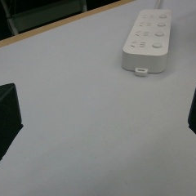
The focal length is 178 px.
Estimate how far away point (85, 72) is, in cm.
30.4
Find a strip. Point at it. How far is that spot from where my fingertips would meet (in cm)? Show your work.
Where the fingertips would meet: pixel (107, 101), depth ~ 11.2 cm
Strip: pixel (147, 40), depth ~ 29.5 cm
Forward = object depth - fingertip depth = 29.5 - 11.2 = 18.3 cm
Right of the fingertips ~ 8.3 cm
Down from the fingertips ~ -9.8 cm
Distance = sqrt(forward**2 + right**2 + down**2) = sqrt(18.3**2 + 8.3**2 + (-9.8)**2) = 22.4 cm
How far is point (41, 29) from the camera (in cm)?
51.7
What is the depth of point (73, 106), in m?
0.245
